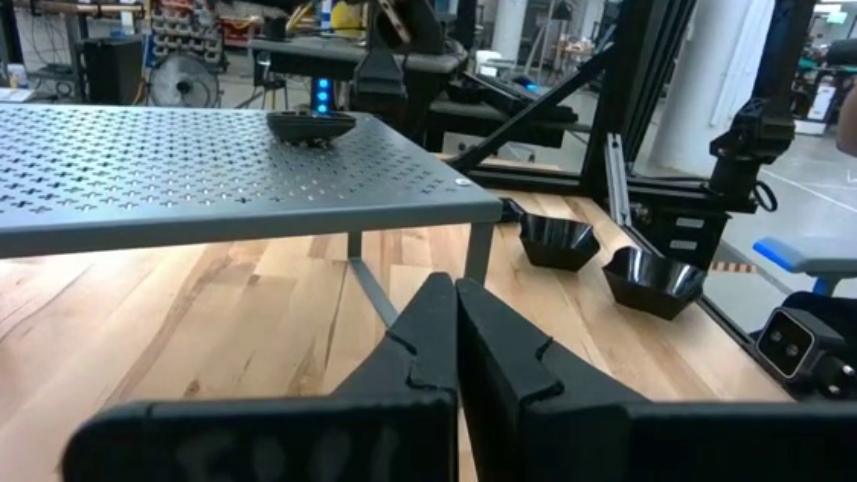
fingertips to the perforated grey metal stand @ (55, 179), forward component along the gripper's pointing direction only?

5.1 inches.

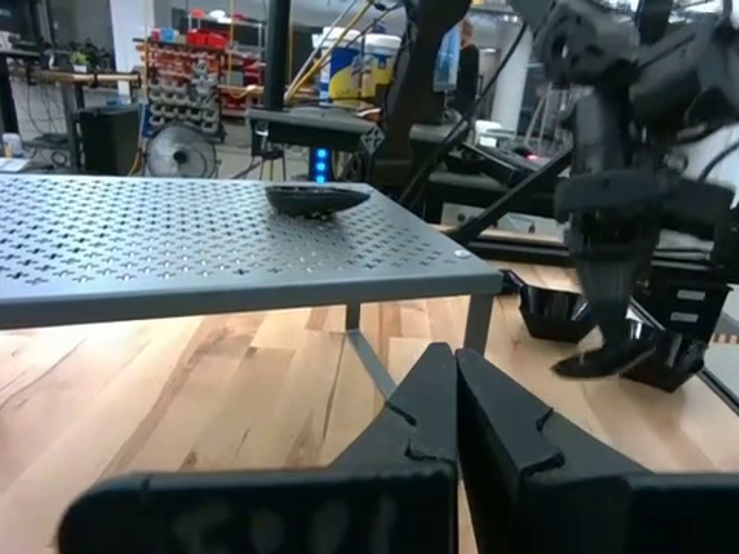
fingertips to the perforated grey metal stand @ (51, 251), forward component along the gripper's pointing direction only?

5.0 inches.

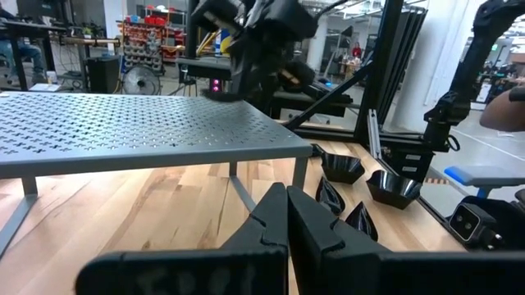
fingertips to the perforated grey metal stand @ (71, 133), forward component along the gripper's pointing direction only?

5.0 inches.

